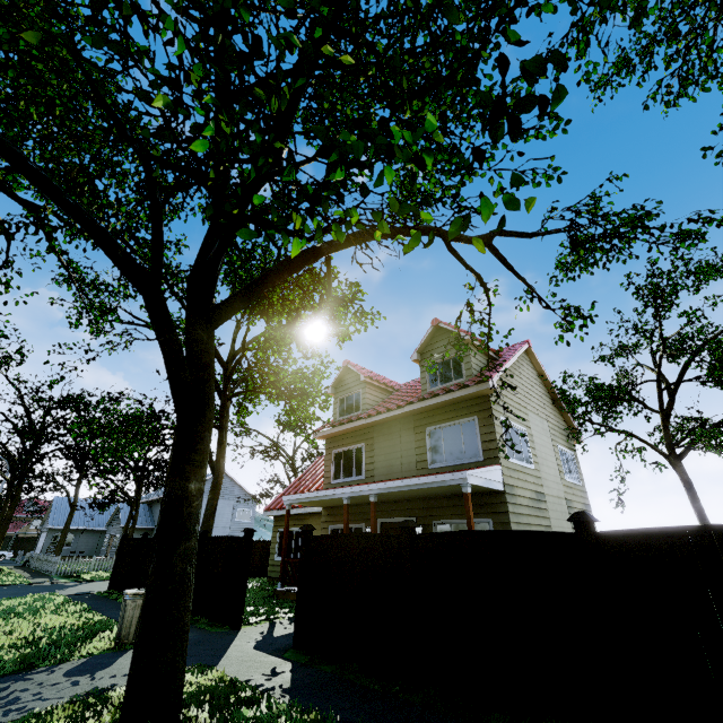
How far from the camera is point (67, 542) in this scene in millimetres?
40438

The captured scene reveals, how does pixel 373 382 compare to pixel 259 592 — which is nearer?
pixel 259 592

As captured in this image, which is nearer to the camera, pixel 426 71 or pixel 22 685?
pixel 22 685

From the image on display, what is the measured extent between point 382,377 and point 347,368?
1.75 m

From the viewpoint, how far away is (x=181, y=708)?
427 cm

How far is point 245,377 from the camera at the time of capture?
23.0 metres

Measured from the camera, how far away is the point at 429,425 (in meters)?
12.7

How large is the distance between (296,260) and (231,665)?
7299mm

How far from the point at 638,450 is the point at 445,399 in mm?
8768

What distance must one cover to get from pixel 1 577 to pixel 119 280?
68.6 ft

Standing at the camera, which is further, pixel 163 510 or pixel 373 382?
pixel 373 382

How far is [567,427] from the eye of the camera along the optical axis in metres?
15.3

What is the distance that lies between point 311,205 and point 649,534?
16.5 ft

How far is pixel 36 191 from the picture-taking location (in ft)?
47.8

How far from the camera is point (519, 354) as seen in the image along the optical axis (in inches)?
550

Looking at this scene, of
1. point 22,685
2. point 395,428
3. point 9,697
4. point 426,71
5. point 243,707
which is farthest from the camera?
point 395,428

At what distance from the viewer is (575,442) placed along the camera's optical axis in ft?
54.7

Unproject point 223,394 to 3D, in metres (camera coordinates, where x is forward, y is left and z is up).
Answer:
(18.66, 7.14, -1.72)

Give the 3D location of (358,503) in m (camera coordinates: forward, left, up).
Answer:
(13.53, 0.11, -5.31)

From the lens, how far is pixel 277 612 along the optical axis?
1032cm

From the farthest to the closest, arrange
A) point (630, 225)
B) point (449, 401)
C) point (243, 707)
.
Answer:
point (449, 401) → point (630, 225) → point (243, 707)

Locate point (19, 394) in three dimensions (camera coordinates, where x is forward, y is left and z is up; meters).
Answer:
(26.95, 25.48, -2.48)

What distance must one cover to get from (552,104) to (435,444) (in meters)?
11.4
